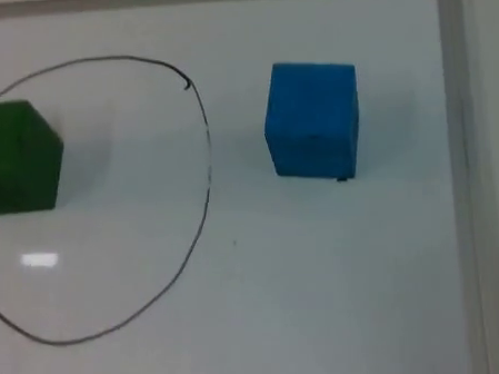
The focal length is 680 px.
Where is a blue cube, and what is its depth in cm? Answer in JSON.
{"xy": [312, 119], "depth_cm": 38.2}
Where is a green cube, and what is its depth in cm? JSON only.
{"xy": [17, 156], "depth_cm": 39.4}
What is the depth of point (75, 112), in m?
0.466
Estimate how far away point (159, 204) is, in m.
0.427
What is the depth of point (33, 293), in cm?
40.9
